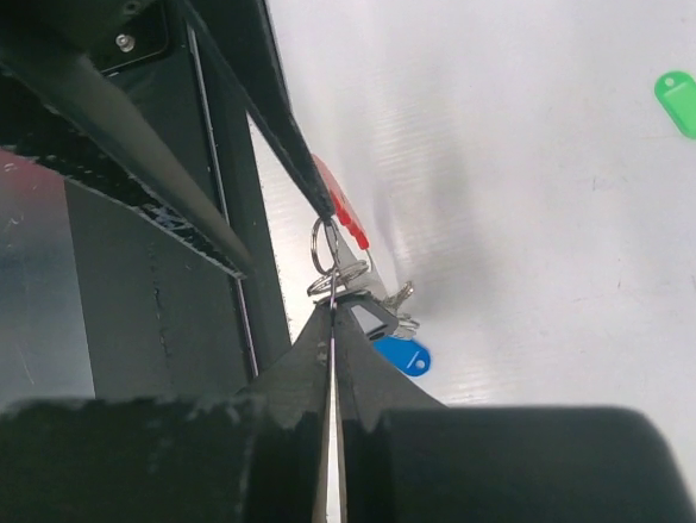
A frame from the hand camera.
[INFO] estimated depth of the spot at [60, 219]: 14.8 inches.
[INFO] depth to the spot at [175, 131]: 14.3 inches.
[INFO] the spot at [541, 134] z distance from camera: 12.5 inches.
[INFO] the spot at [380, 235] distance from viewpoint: 13.1 inches.
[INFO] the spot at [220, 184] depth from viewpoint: 14.1 inches.
